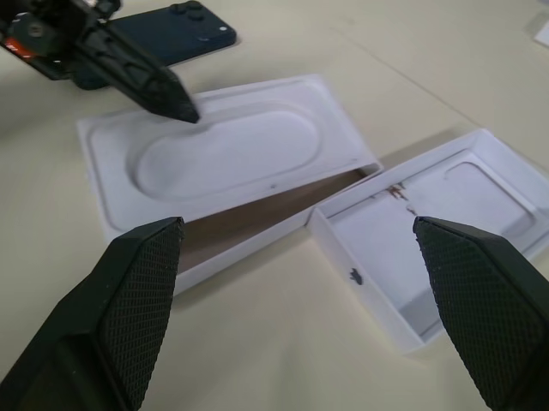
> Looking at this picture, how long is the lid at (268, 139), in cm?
17.5 cm
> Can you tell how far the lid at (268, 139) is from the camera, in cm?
23.0 cm
